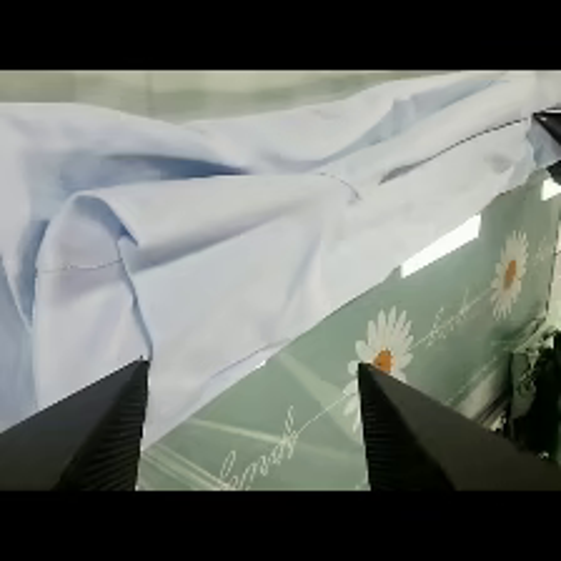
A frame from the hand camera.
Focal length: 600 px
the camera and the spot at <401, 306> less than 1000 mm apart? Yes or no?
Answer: yes
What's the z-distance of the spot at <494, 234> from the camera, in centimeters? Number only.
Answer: 69.5
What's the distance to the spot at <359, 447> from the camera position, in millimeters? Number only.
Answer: 550
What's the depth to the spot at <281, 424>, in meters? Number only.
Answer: 0.449
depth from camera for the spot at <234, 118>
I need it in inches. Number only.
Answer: 13.6
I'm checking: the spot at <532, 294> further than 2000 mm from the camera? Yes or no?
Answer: no
